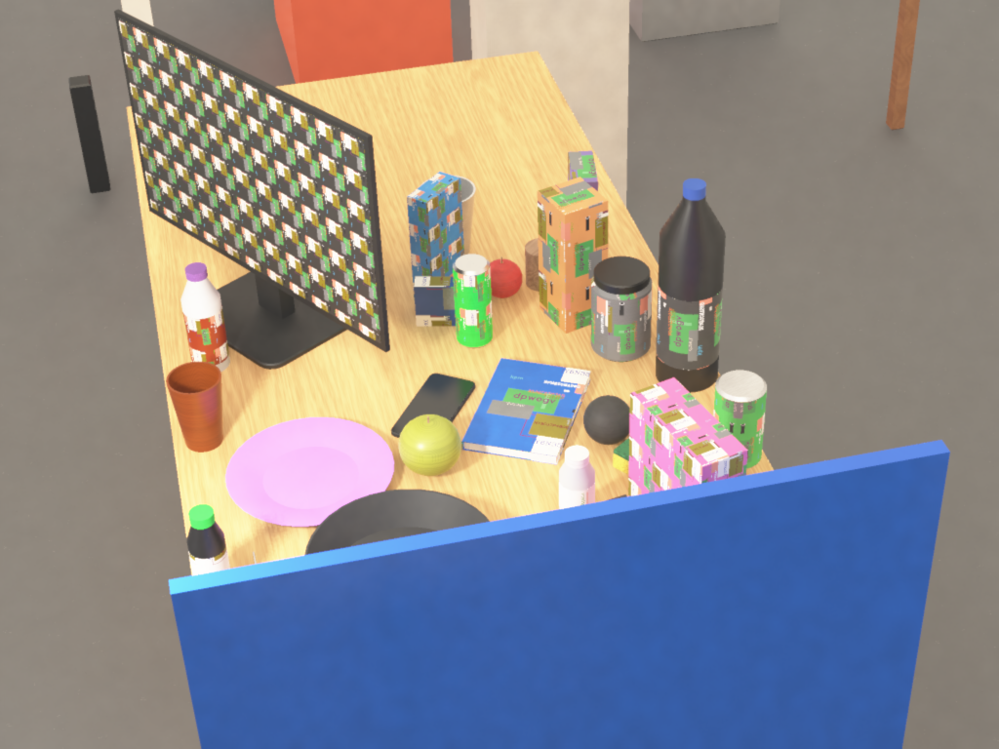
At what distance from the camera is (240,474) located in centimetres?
232.1

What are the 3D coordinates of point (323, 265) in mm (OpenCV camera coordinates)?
(-243, -150, 2433)

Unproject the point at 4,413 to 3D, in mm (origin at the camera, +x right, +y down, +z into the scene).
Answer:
(-970, 77, 3448)

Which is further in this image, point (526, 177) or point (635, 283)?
point (526, 177)

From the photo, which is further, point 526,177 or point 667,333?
point 526,177

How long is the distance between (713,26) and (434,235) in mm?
2303

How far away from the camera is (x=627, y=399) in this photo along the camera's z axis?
2445mm

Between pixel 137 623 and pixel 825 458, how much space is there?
1279 mm

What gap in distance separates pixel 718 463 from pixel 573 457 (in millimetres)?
229

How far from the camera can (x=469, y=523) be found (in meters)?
2.208

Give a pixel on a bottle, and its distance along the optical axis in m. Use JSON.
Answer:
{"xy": [206, 541], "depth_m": 2.084}

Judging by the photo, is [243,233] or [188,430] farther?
[243,233]

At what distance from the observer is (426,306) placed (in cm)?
257.6

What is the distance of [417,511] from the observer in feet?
7.345

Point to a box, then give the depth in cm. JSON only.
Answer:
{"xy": [435, 225], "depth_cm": 256.1}

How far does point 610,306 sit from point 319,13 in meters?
2.077

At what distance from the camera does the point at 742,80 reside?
4450mm

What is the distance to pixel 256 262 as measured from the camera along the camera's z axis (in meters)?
2.565

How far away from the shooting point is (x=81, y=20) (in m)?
4.840
